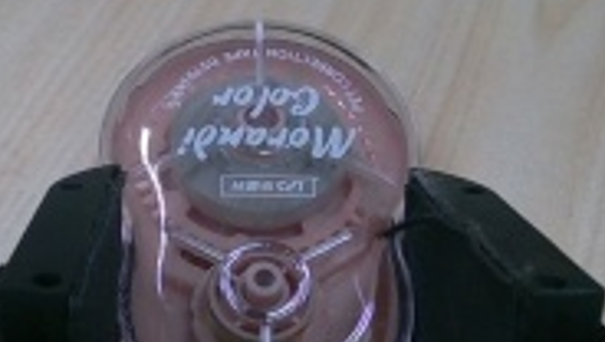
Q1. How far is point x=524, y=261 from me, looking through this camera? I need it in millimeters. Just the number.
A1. 76

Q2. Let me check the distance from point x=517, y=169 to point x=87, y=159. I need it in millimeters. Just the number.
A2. 81

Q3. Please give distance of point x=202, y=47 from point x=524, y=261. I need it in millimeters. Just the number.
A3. 60

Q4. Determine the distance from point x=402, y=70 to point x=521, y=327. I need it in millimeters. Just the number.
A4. 87

